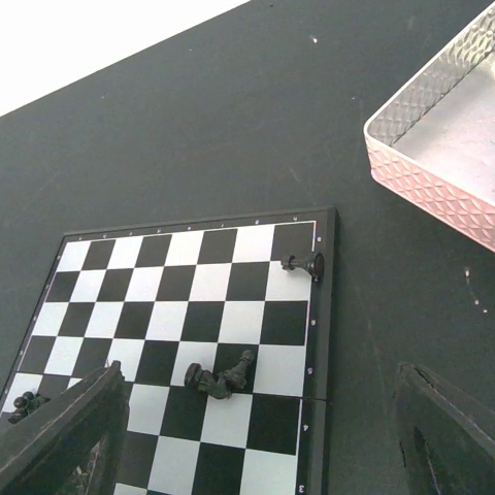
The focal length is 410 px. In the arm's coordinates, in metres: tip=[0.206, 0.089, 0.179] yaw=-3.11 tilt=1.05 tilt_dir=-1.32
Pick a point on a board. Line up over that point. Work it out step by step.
Board: pixel (160, 299)
Where the gripper would land: (363, 453)
Gap right in the image ≈ -0.141 m
Gap up in the image ≈ 0.114 m
Image right, in the arm's axes = (cos(yaw), sin(yaw)) = (cos(-3.11), sin(-3.11)) = (-1.000, -0.032)
Image up, in the arm's axes = (-sin(yaw), cos(yaw)) = (0.032, -1.000)
Move = gap right × image right + gap up × image up = -0.141 × (-1.000, -0.032) + 0.114 × (0.032, -1.000) = (0.145, -0.109) m
Target = tip + move = (0.206, 0.089) + (0.145, -0.109) = (0.351, -0.020) m
Length of the move = √(0.145² + (-0.109)²) = 0.181 m
Lined up already (within 0.02 m)? 0.181 ≥ 0.02, so no
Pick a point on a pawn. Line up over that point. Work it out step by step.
Pawn: pixel (312, 263)
Where the gripper would land: (363, 453)
Gap right in the image ≈ -0.013 m
Gap up in the image ≈ 0.112 m
Image right, in the arm's axes = (cos(yaw), sin(yaw)) = (cos(-3.11), sin(-3.11)) = (-1.000, -0.032)
Image up, in the arm's axes = (-sin(yaw), cos(yaw)) = (0.032, -1.000)
Move = gap right × image right + gap up × image up = -0.013 × (-1.000, -0.032) + 0.112 × (0.032, -1.000) = (0.017, -0.112) m
Target = tip + move = (0.206, 0.089) + (0.017, -0.112) = (0.223, -0.023) m
Length of the move = √(0.017² + (-0.112)²) = 0.113 m
Lined up already (within 0.02 m)? 0.113 ≥ 0.02, so no
